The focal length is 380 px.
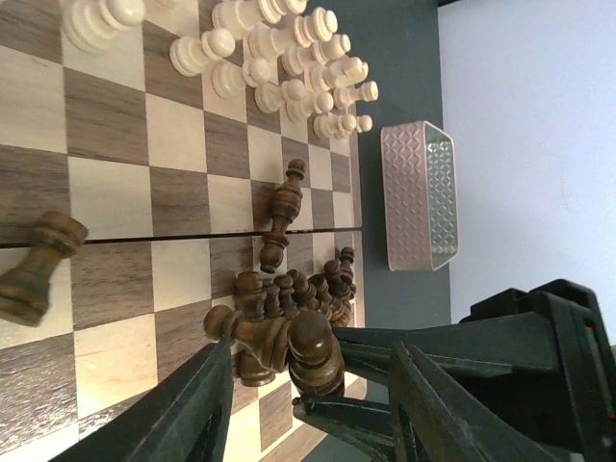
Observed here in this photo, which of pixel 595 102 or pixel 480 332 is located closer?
pixel 480 332

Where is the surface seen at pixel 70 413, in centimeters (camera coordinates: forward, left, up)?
(12.2, 7.8, -5.9)

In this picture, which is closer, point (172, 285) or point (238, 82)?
point (172, 285)

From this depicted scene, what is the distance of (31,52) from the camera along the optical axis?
115 mm

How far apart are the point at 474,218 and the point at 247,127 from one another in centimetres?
66.5

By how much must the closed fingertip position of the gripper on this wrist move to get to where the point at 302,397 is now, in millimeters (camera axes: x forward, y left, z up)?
(16, 3, -16)

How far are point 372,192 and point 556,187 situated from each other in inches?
18.61

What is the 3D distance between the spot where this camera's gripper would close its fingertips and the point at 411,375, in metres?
0.029

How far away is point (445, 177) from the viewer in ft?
1.859

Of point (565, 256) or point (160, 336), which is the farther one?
point (565, 256)

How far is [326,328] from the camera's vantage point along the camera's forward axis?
9.5cm

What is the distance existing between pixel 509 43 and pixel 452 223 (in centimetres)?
42.5

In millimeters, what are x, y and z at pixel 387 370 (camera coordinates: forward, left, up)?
(122, -25, -44)

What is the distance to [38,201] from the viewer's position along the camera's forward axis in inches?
4.55

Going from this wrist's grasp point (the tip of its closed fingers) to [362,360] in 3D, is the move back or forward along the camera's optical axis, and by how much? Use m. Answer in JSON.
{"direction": "forward", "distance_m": 0.025}

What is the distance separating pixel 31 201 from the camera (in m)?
0.114

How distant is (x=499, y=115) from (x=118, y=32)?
764mm

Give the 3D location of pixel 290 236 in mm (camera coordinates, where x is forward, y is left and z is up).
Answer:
(230, 12, -2)

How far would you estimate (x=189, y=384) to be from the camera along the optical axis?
0.069m

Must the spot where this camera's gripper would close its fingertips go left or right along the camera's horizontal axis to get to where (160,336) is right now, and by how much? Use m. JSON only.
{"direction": "left", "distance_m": 0.061}

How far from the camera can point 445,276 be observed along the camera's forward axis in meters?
0.702

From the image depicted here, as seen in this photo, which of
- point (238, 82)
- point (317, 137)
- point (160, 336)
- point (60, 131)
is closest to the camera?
point (60, 131)

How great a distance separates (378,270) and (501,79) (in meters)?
0.551

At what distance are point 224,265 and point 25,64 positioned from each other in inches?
4.18

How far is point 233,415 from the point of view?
0.608 feet

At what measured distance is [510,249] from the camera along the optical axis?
0.724 metres

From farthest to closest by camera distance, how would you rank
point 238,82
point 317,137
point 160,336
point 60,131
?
1. point 317,137
2. point 238,82
3. point 160,336
4. point 60,131
